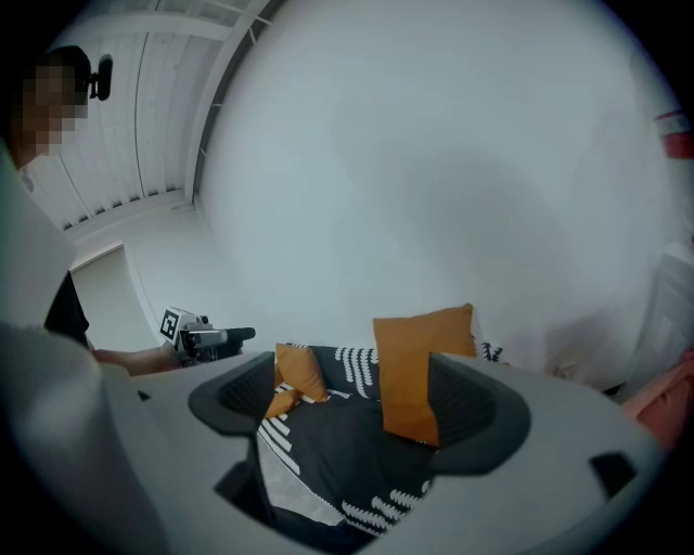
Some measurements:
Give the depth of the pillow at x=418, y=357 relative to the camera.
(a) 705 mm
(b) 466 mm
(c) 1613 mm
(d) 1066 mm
(b)
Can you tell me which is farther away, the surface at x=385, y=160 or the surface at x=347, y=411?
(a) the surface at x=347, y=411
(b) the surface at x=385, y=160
(a)
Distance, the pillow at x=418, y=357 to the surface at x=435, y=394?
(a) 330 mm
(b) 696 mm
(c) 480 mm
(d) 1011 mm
(c)
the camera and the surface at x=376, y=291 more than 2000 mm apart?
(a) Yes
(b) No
(b)
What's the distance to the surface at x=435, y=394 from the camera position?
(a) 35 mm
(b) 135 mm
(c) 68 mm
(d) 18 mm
(c)
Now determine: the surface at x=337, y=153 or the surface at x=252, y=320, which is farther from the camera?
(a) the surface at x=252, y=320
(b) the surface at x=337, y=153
(a)
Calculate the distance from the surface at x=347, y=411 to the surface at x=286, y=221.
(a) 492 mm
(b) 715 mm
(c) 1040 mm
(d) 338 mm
(c)
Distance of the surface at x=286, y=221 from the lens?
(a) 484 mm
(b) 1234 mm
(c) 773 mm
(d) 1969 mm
(c)
